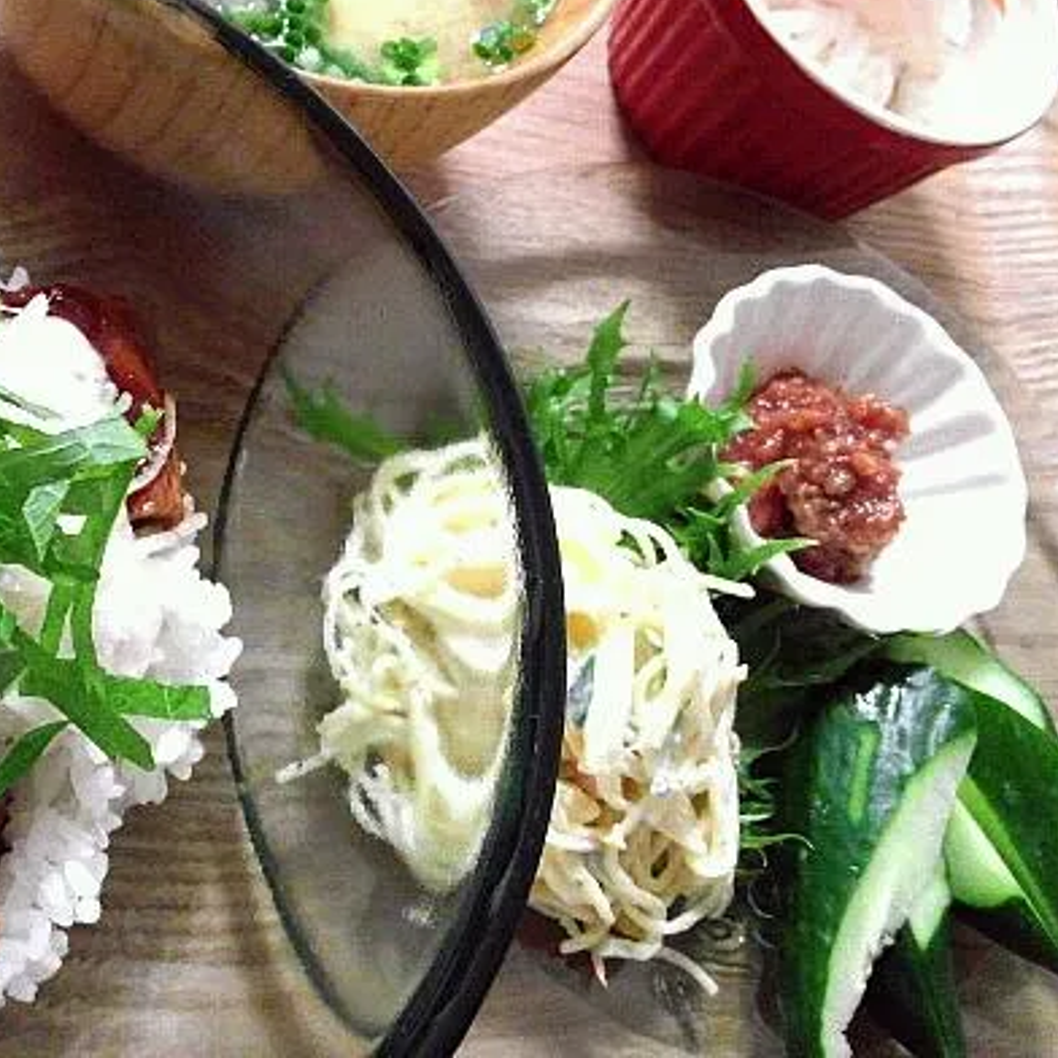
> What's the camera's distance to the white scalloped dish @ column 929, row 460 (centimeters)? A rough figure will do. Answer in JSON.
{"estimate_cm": 41}
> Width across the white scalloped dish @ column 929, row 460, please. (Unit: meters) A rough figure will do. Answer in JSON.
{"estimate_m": 0.06}
